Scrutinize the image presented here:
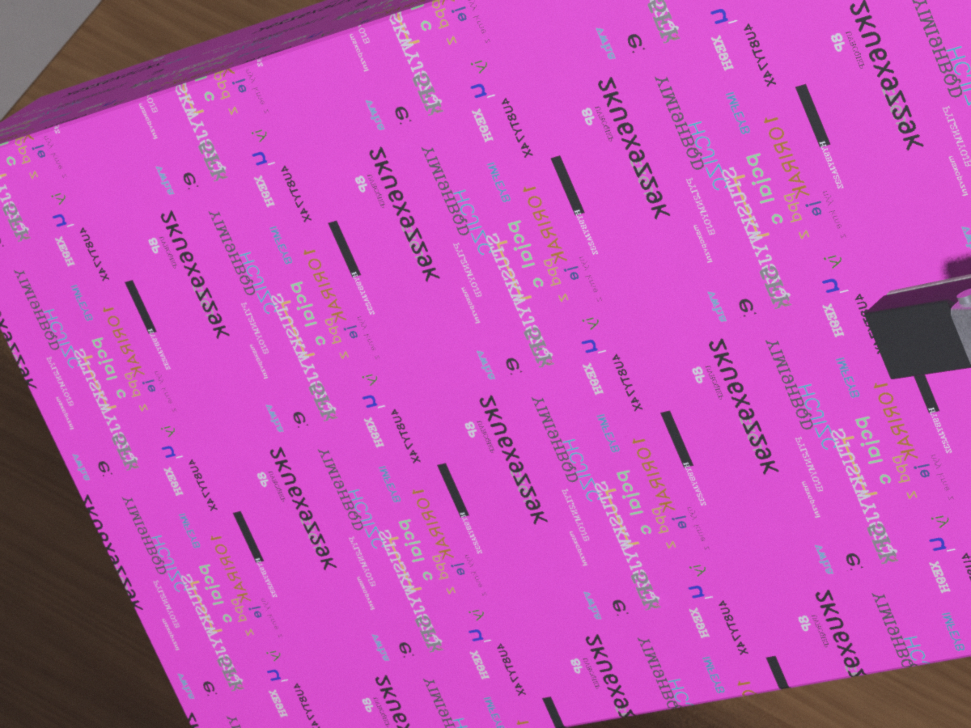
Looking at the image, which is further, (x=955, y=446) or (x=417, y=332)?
(x=417, y=332)

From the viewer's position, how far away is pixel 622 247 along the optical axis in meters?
0.799

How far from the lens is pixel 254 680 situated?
0.911 m

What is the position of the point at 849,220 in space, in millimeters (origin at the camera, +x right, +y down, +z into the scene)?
(81, -32, 768)

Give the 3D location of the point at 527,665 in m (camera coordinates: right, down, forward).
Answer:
(0.010, 0.076, 0.865)

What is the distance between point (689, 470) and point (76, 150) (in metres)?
0.176

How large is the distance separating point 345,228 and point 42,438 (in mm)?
338

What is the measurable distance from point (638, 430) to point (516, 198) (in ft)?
0.207

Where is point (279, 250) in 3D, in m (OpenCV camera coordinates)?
(-0.051, -0.028, 0.846)

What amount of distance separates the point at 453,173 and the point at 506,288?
30 mm

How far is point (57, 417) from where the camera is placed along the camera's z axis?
2.965 feet

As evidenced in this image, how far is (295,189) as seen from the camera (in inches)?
32.91

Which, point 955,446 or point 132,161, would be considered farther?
point 132,161

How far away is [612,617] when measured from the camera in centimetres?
84.6

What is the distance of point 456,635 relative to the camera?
87.2 cm

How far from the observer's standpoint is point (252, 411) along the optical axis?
0.872m

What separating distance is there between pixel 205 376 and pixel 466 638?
9.4 centimetres

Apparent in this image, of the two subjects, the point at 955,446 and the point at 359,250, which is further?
the point at 359,250

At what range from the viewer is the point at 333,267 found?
33.09 inches

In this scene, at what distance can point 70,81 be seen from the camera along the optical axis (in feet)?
4.015

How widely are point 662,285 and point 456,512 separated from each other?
0.304 ft
